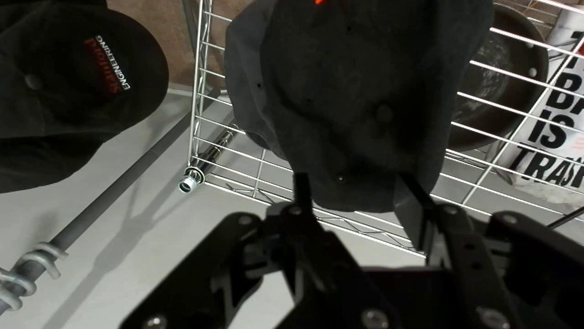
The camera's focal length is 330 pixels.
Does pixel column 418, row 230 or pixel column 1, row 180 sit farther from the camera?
Pixel column 1, row 180
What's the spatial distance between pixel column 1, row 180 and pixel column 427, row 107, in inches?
Approx. 14.9in
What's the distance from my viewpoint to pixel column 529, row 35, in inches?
Approx. 20.8in
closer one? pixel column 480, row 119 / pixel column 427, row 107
Pixel column 427, row 107
